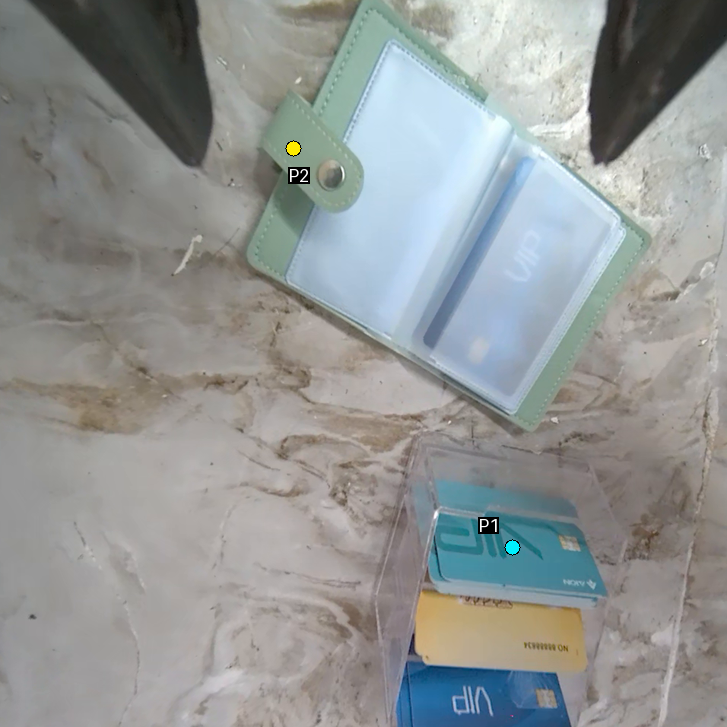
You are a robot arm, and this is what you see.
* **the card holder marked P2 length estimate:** 16.4 cm.
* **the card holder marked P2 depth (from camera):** 18.6 cm.
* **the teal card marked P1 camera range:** 24.7 cm.
